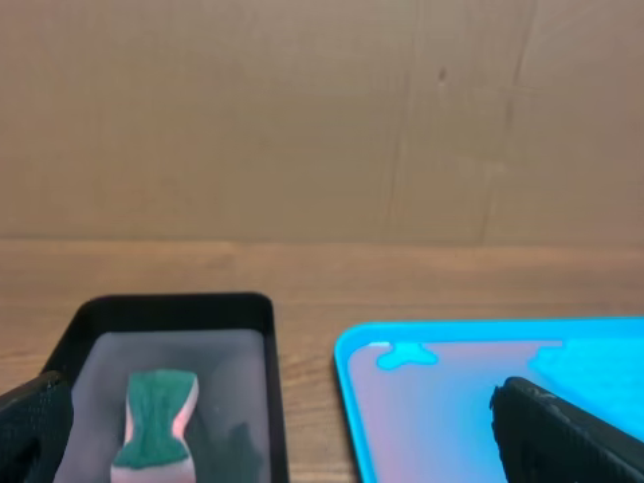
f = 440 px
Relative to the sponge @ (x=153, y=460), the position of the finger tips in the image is higher.
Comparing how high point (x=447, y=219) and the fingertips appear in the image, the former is higher.
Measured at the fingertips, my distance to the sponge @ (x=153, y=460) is 23.6 centimeters.
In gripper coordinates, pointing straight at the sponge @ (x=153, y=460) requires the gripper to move down.
